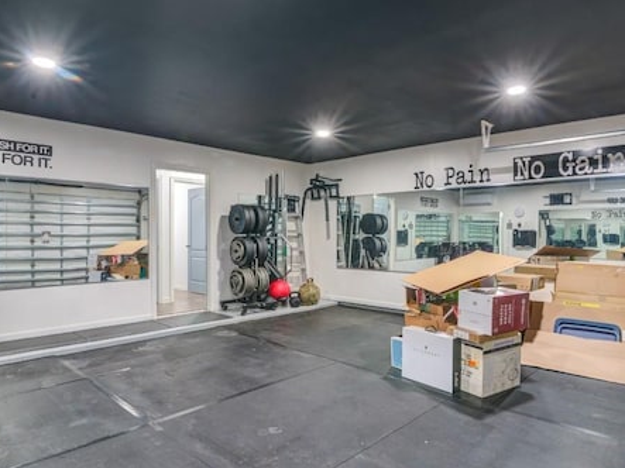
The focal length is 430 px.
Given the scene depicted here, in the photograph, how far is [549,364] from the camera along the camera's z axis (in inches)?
166

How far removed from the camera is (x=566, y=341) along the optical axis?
4.20 m

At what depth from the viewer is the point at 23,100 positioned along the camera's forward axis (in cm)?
474

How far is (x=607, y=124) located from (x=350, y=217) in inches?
164

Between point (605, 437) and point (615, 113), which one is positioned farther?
point (615, 113)

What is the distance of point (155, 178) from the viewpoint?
21.0ft

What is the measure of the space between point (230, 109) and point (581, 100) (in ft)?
12.4

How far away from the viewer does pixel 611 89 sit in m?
4.00

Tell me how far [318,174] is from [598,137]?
186 inches

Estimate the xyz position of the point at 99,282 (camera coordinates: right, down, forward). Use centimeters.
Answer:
(-283, 63, 601)

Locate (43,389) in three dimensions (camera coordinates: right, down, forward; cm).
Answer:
(-224, 129, 384)

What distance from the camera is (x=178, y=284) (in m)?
9.36

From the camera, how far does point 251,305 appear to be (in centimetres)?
713

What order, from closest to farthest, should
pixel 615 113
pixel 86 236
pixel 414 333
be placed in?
pixel 414 333 < pixel 615 113 < pixel 86 236

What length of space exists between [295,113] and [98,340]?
3454mm

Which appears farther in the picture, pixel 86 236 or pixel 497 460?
pixel 86 236

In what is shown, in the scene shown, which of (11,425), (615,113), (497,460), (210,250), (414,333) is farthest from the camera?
(210,250)

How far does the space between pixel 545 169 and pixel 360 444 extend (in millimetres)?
4322

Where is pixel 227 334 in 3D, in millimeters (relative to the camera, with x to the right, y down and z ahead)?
(-1065, 1269, 5679)

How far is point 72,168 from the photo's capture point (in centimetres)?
570

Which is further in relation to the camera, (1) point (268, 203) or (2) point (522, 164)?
(1) point (268, 203)

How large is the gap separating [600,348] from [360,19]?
12.0ft

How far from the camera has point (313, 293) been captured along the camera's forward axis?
7503mm
